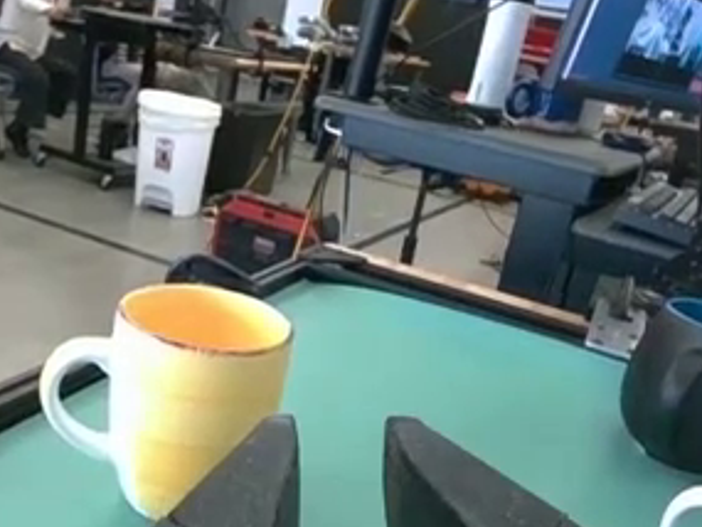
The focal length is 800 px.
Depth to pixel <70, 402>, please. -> 19.0 inches
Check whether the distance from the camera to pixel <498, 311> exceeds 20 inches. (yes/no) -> Yes
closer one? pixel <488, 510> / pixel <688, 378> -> Pixel <488, 510>
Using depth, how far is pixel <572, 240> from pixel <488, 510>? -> 43.5 inches
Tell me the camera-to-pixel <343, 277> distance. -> 33.3 inches
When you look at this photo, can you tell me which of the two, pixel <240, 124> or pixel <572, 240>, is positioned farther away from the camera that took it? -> Pixel <240, 124>
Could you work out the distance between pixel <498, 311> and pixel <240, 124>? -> 162.7 inches
